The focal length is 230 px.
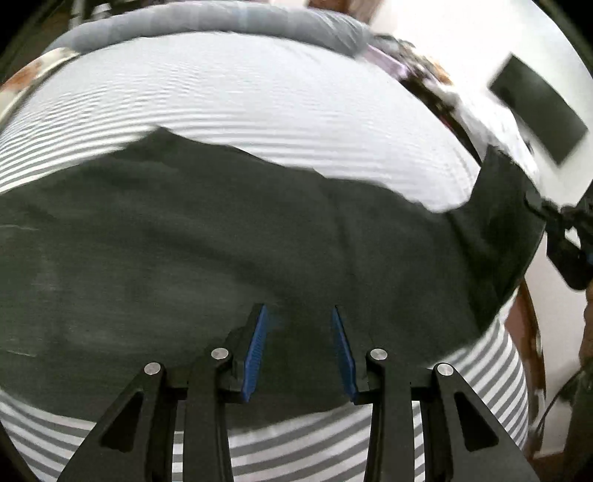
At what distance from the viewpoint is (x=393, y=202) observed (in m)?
0.245

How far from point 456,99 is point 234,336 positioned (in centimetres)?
182.2

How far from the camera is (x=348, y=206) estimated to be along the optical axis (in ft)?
0.704

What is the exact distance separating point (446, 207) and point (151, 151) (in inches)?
15.49

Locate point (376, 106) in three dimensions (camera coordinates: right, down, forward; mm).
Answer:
(176, -320, 414)

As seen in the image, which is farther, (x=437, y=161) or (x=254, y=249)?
(x=437, y=161)

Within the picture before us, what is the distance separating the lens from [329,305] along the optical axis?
0.524 feet

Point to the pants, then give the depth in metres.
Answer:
[230,237], 0.157 metres

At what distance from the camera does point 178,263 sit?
0.136m

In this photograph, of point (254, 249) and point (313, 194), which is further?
point (313, 194)

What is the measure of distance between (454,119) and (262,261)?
1.783 meters

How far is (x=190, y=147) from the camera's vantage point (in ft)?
0.582

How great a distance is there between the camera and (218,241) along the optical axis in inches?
6.02

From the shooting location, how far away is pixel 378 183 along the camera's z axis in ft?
0.847

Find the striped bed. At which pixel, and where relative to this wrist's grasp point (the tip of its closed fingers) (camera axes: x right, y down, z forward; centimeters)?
(259, 111), offset (-5.0, -21.6, 12.5)

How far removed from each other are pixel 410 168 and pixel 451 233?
0.416ft

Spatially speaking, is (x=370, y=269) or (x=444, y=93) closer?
(x=370, y=269)

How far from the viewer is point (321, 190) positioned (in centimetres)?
21.3

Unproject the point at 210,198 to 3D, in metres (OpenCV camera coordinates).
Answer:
(-0.067, -0.040, 0.165)
